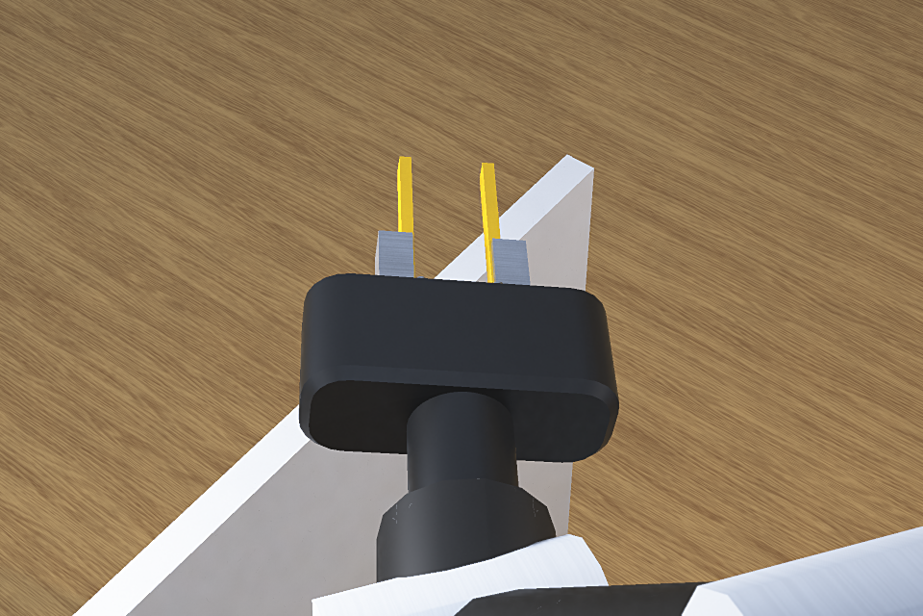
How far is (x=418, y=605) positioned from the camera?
22.48 inches

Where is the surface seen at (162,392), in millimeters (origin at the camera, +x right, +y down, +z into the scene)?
(-360, 101, 1982)

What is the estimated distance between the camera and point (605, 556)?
182.1 centimetres

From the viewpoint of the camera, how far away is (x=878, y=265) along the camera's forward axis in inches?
83.28

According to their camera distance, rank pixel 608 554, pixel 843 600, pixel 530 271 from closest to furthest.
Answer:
pixel 843 600
pixel 530 271
pixel 608 554

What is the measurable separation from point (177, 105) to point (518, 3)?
21.30 inches

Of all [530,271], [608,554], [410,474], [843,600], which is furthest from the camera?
[608,554]

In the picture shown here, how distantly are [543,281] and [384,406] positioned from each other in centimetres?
34.1

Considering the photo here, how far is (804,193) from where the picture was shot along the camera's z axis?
2.20m

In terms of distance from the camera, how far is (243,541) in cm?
84.5

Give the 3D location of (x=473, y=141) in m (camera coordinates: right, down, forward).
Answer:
(0.017, -0.231, 2.279)

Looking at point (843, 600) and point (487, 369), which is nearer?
point (843, 600)

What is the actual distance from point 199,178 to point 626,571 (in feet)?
2.71

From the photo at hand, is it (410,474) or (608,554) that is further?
(608,554)

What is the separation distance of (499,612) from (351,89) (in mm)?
1869

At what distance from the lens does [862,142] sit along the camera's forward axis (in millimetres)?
2271

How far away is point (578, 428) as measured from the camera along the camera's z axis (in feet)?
2.28

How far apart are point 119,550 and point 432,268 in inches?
21.65

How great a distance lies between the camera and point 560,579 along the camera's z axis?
0.58 meters

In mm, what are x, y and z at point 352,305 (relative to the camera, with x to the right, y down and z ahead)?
(-46, -1, 692)

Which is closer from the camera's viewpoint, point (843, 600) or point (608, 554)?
point (843, 600)

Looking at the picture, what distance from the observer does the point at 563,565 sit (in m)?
0.58

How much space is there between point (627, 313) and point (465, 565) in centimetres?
148.5
